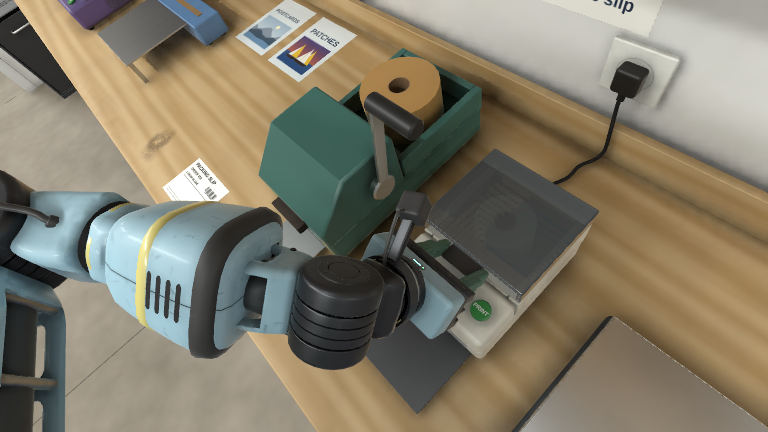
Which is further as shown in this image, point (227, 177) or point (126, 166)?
point (126, 166)

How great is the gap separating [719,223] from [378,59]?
70.6 cm

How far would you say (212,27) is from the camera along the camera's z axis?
1046 millimetres

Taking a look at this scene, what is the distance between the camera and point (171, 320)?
0.288 metres

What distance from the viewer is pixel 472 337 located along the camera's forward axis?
46.7cm

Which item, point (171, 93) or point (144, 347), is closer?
point (171, 93)

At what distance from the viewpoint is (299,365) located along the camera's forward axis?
60.0cm

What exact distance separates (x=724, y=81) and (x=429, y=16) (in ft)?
1.654

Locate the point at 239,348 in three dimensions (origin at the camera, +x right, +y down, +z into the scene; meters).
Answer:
(-0.591, 0.542, 1.596)

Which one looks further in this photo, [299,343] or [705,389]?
[705,389]

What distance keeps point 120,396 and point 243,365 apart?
54.7 cm

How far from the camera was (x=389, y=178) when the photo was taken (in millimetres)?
579

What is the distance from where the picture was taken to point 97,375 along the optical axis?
1.677 metres

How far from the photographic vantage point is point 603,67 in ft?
1.865

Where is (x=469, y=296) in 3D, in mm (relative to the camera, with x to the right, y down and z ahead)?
(83, 78, 378)

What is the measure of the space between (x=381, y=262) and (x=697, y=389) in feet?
1.287

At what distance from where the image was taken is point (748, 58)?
1.404ft

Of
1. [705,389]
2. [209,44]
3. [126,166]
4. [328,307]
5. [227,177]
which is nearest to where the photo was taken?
[328,307]

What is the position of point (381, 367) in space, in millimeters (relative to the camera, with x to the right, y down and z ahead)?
(-4, 218, 563)

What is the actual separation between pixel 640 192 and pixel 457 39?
430 millimetres

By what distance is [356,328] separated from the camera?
0.294m

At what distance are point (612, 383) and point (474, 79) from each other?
567mm

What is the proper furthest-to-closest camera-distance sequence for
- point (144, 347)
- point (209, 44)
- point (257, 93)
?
point (144, 347), point (209, 44), point (257, 93)
